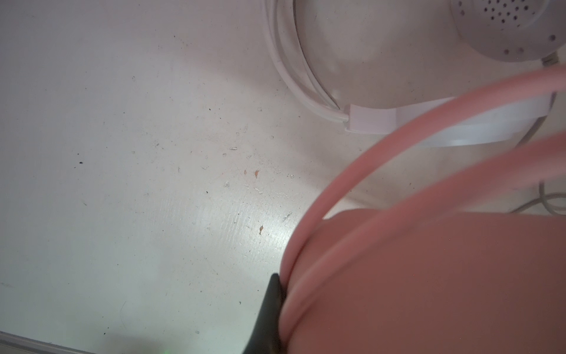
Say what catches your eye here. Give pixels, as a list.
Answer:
- pink ear cup [444,276]

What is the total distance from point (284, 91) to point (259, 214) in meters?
0.129

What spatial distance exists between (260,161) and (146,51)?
0.483 feet

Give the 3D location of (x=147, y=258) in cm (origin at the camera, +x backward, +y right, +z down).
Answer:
(-23.9, -16.5, 9.5)

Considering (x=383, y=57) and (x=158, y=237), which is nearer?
(x=383, y=57)

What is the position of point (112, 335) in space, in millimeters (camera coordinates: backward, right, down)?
(-264, -230, 201)

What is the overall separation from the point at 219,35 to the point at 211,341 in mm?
349

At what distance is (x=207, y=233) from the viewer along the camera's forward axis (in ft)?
0.767

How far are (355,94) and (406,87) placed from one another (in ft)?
0.173

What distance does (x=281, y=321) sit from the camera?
0.065m

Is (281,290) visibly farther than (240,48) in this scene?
No

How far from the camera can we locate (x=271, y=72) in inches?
7.77

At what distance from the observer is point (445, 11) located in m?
0.190

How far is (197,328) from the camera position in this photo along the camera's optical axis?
26.5 cm

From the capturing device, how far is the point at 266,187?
22.4cm

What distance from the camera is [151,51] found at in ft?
0.624

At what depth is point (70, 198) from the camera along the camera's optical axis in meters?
0.220

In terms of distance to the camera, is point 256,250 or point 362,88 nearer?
point 362,88
